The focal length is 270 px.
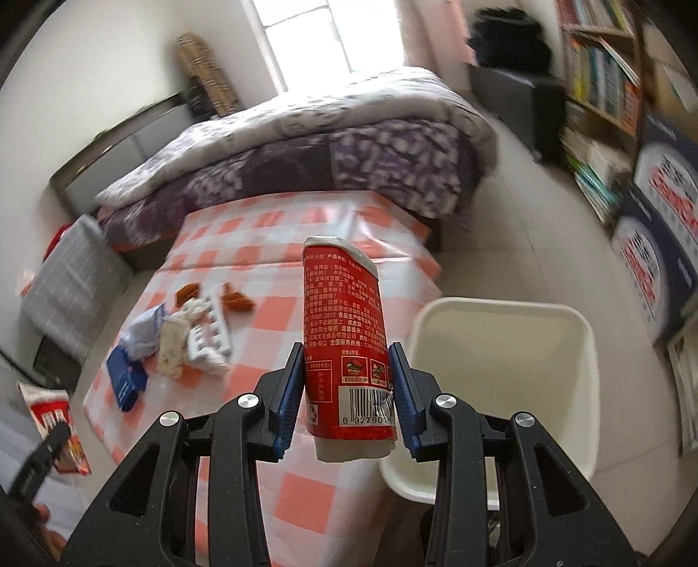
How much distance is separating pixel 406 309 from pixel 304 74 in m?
2.808

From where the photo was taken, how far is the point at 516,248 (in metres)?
0.657

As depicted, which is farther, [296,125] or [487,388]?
[296,125]

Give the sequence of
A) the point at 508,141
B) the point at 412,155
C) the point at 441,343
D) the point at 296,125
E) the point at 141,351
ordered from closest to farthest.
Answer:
the point at 441,343
the point at 141,351
the point at 412,155
the point at 296,125
the point at 508,141

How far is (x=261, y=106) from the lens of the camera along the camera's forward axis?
1.531 m

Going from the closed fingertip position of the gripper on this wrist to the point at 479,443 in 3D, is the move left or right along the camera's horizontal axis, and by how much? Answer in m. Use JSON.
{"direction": "right", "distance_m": 0.033}

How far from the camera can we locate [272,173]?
612mm

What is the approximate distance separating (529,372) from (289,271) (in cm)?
39.2

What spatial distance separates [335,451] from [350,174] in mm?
563

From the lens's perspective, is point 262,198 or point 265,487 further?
point 262,198

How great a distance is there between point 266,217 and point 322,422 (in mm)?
526

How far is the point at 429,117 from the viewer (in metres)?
0.499

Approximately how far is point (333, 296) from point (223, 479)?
0.082m

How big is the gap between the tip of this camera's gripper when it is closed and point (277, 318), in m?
0.253

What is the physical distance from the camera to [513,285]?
586 millimetres

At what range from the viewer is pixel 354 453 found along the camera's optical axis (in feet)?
0.302

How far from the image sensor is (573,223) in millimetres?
650

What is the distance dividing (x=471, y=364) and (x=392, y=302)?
139mm

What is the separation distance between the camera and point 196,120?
1.899 m

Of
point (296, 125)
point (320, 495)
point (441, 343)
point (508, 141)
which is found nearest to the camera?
point (320, 495)

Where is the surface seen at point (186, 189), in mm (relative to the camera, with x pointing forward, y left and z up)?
(731, 540, 316)

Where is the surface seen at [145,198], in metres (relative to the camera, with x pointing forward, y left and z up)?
(0.901, 0.908, 0.388)

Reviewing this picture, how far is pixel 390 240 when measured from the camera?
16.16 inches

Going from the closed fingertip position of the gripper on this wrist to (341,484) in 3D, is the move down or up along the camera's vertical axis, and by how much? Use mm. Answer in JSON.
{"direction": "down", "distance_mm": 151}

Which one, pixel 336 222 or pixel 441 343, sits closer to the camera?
pixel 441 343

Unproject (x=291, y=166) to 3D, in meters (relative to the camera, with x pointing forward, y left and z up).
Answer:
(0.591, 0.138, 0.284)

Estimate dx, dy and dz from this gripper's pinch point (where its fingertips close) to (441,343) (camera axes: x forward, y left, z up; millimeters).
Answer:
(182, -112, -34)
